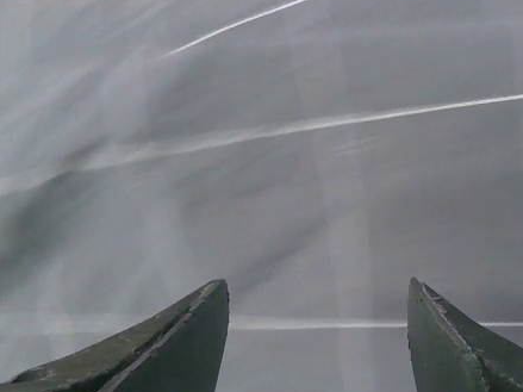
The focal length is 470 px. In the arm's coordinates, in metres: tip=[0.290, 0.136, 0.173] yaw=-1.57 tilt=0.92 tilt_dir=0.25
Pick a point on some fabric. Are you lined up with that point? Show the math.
Fabric: pixel (335, 154)
Going straight down, the gripper lands at: (370, 275)
Gap right in the image ≈ -0.017 m
Gap up in the image ≈ 0.057 m
Image right, in the arm's axes = (cos(yaw), sin(yaw)) = (cos(-1.57), sin(-1.57)) = (0.001, -1.000)
Image up, in the arm's axes = (-sin(yaw), cos(yaw)) = (1.000, 0.001)
Move = gap right × image right + gap up × image up = -0.017 × (0.001, -1.000) + 0.057 × (1.000, 0.001) = (0.057, 0.017) m
Goal = tip + move = (0.290, 0.136) + (0.057, 0.017) = (0.347, 0.153) m
Length of the move = √(0.057² + 0.017²) = 0.059 m
Lined up (within 0.02 m)? 0.059 ≥ 0.02, so no
